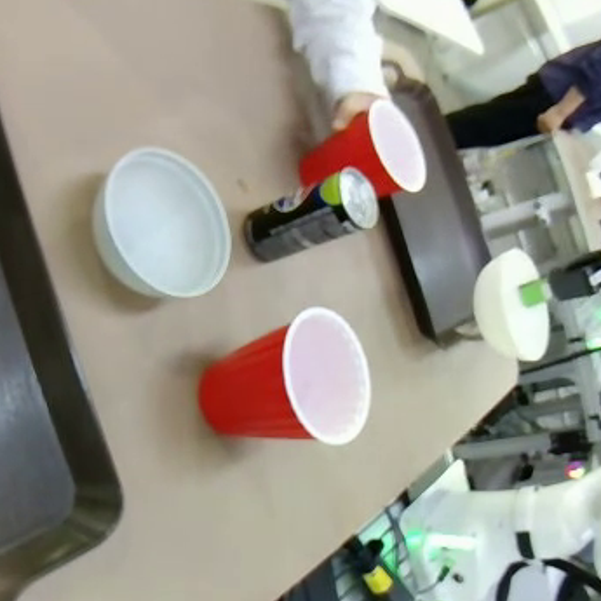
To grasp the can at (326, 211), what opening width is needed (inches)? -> 1.9 in or so.
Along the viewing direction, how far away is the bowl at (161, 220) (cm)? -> It's about 47.9 cm away.
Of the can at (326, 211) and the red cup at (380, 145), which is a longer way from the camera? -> Looks like the red cup.
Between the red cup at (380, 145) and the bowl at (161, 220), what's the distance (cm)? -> Just about 23.9 cm.
